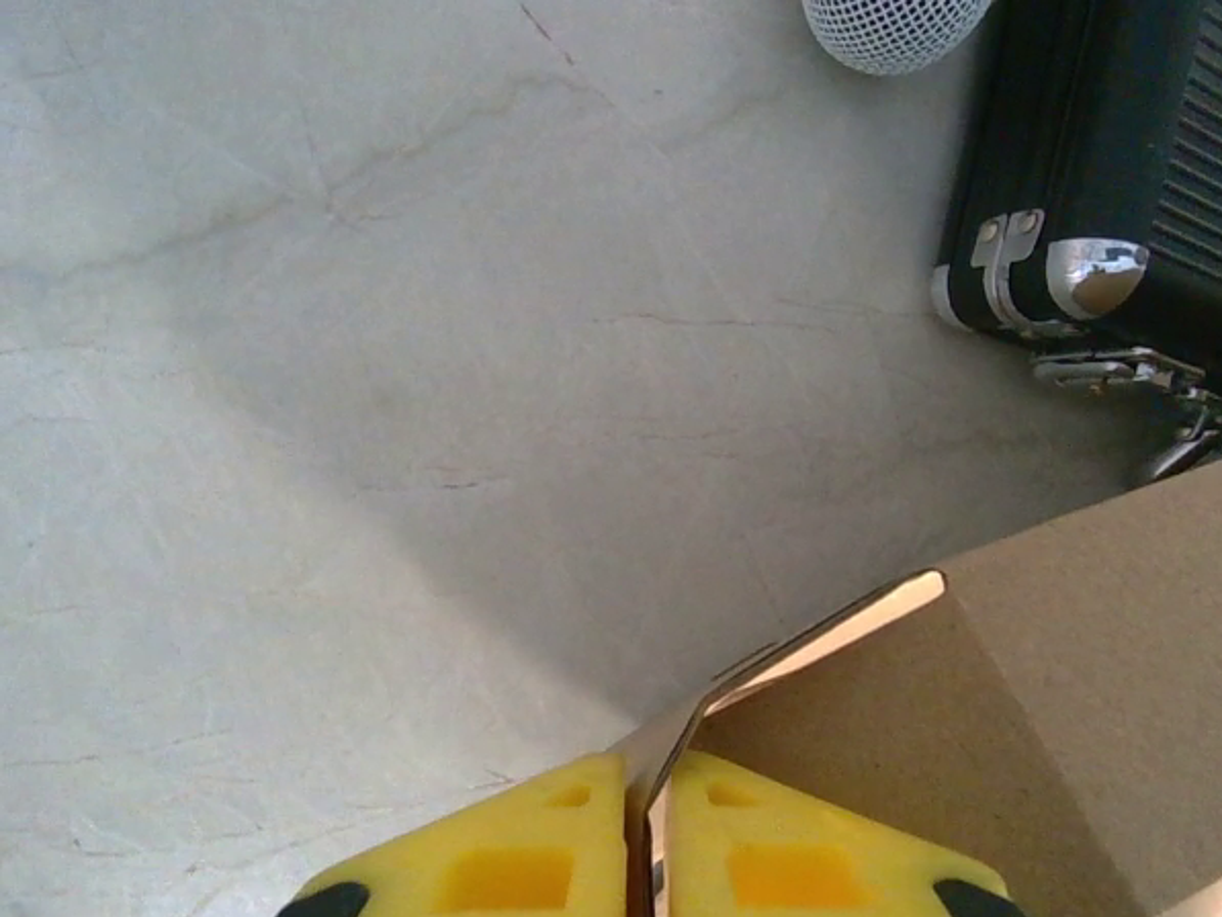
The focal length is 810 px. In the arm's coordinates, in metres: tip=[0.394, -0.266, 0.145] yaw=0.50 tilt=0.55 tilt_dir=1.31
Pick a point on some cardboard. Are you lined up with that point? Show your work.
Cardboard: pixel (1079, 717)
Where the gripper would land: (461, 604)
Offset right in the picture ~ 0.042 m
Offset up in the picture ~ 0.010 m, ignoring height (the point only appears below the landing spot because of the viewpoint)
Picture right, in the arm's axes = (cos(yaw), sin(yaw)) = (cos(0.50), sin(0.50)) = (0.878, 0.479)
Picture up, in the arm's axes = (-sin(yaw), cos(yaw)) = (-0.479, 0.878)
Move = offset right * picture right + offset up * picture up = 0.042 * (0.878, 0.479) + 0.010 * (-0.479, 0.878) = (0.032, 0.029) m
New position = tip + move = (0.394, -0.266) + (0.032, 0.029) = (0.426, -0.237) m
Distance to move = sqrt(0.032**2 + 0.029**2) = 0.043 m
Lined up (within 0.02 m)? 0.043 >= 0.02, so no
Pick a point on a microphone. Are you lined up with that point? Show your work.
Microphone: pixel (870, 35)
Where the gripper would land: (461, 604)
Offset right in the picture ~ 0.096 m
Offset up in the picture ~ 0.140 m
Picture right, in the arm's axes = (cos(yaw), sin(yaw)) = (cos(0.50), sin(0.50)) = (0.878, 0.479)
Picture up, in the arm's axes = (-sin(yaw), cos(yaw)) = (-0.479, 0.878)
Move = offset right * picture right + offset up * picture up = 0.096 * (0.878, 0.479) + 0.140 * (-0.479, 0.878) = (0.017, 0.169) m
New position = tip + move = (0.394, -0.266) + (0.017, 0.169) = (0.411, -0.097) m
Distance to move = sqrt(0.017**2 + 0.169**2) = 0.170 m
Lined up (within 0.02 m)? 0.170 >= 0.02, so no
